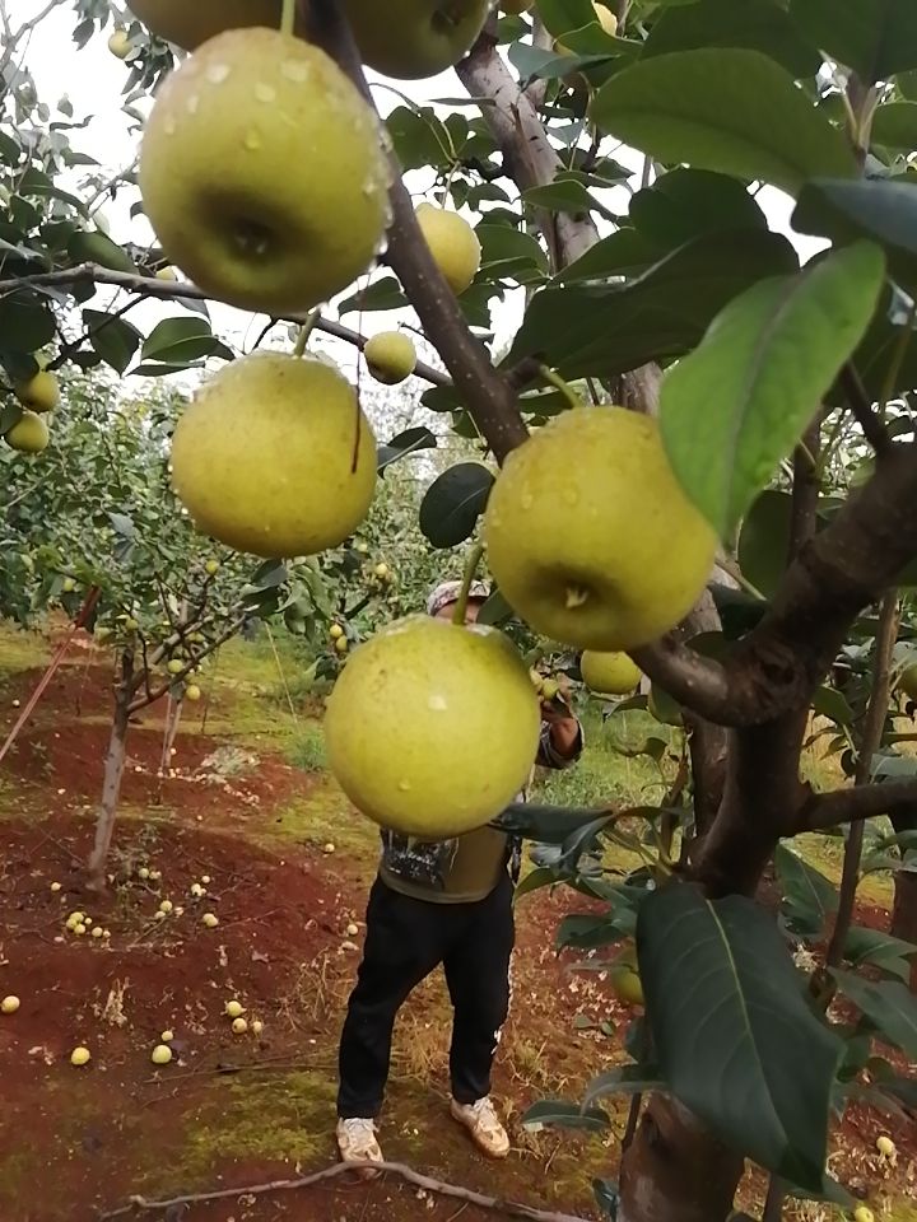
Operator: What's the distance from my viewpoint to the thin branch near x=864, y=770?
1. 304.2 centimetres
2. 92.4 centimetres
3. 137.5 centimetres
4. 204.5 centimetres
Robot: 3. 137.5 centimetres
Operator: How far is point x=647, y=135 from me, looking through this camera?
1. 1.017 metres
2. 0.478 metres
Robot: 1. 1.017 metres
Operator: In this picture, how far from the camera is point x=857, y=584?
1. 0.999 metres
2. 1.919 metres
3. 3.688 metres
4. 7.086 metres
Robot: 1. 0.999 metres
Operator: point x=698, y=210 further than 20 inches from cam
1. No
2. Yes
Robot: 2. Yes
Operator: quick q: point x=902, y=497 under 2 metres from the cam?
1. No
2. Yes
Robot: 2. Yes
